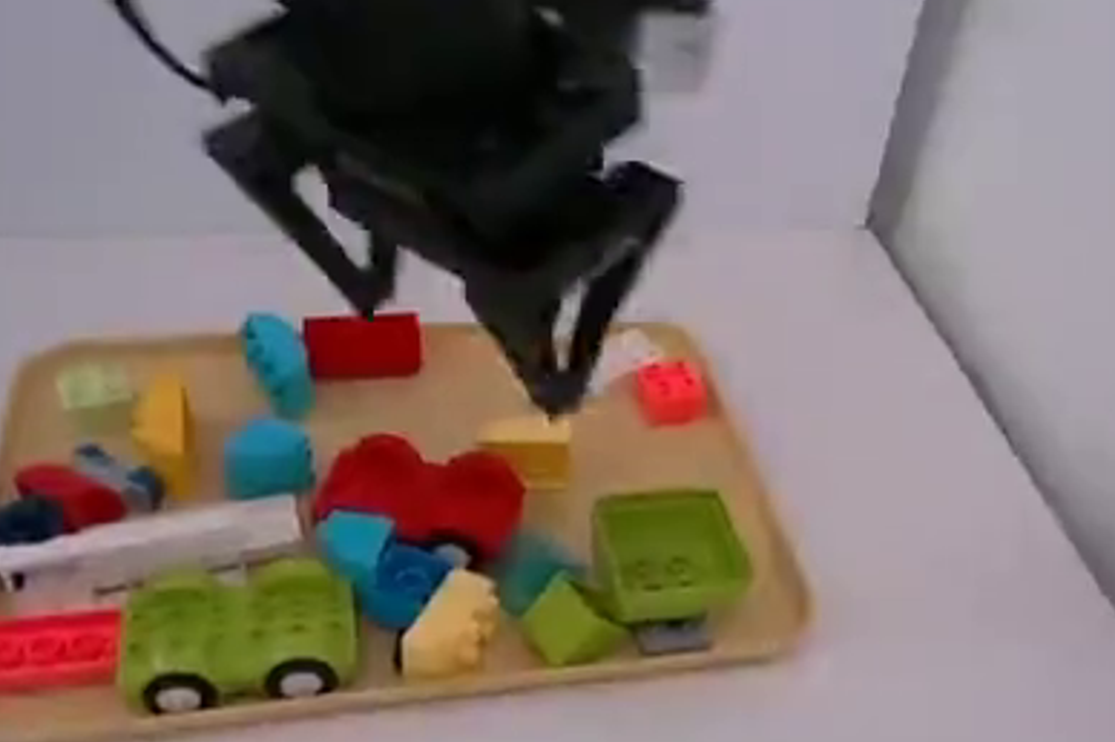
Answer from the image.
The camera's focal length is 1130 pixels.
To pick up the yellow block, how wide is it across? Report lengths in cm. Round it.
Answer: 3
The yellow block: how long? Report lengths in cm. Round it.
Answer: 5
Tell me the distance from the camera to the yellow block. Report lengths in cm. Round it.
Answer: 49
